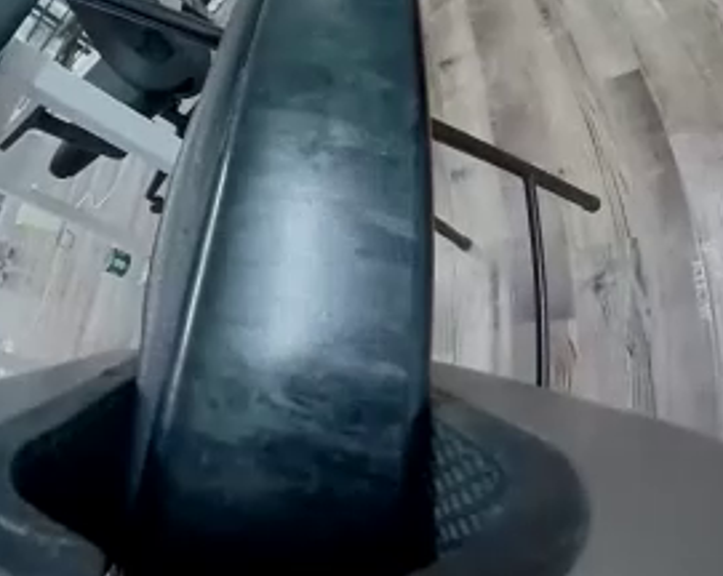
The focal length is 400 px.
Along the camera's viewing axis, point (588, 369) is 24 in out.
In this image, the depth of point (449, 76) is roughly 32 in.
Measured from the camera, point (521, 68) is 29 in away.
